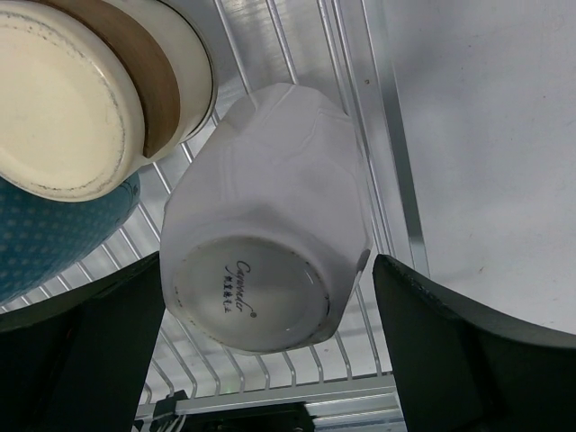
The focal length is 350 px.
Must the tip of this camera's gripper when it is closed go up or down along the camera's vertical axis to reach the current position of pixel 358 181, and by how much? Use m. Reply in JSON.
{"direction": "up", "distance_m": 0.031}

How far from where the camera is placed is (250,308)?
104 mm

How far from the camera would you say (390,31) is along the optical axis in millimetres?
205

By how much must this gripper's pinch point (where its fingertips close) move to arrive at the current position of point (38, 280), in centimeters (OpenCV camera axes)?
(-10.7, 1.1, 1.0)

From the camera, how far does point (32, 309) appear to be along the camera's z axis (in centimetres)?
8.5

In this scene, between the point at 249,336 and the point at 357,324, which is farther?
the point at 357,324

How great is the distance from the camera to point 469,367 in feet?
0.239

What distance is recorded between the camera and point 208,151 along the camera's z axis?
114 mm

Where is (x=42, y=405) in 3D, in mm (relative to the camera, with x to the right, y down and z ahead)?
(-51, 39, 72)

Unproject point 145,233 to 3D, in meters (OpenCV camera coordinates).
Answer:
(-0.118, 0.013, 0.293)

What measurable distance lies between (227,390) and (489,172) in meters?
0.341

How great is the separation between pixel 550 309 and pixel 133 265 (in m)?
0.337

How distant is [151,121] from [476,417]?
0.127m

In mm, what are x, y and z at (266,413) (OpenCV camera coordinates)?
(-23, 223, 400)

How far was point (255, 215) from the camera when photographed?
9.3 centimetres

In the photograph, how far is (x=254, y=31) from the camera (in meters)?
0.211

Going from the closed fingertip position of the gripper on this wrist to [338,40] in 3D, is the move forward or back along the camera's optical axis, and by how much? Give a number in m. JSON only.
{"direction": "forward", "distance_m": 0.060}

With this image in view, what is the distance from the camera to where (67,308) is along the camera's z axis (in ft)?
0.277

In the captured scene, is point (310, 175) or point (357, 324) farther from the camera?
point (357, 324)

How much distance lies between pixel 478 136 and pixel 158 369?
374 millimetres

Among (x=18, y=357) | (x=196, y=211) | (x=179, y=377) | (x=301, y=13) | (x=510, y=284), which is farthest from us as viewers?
(x=179, y=377)

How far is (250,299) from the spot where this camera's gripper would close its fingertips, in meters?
0.048

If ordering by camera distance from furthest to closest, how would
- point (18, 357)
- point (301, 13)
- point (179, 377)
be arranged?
1. point (179, 377)
2. point (301, 13)
3. point (18, 357)

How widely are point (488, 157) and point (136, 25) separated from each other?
0.224m

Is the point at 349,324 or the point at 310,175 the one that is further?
the point at 349,324

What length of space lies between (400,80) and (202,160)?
0.523 feet

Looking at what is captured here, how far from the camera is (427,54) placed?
8.24 inches
